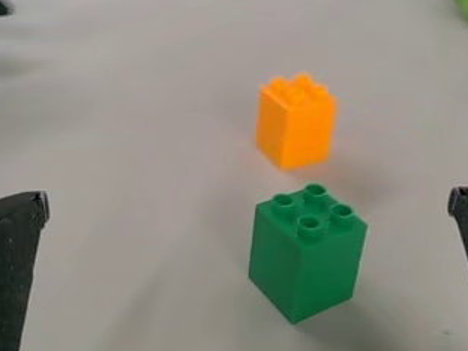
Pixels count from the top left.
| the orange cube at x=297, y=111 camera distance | 313mm |
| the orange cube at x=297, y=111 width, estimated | 42mm |
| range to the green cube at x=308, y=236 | 219mm |
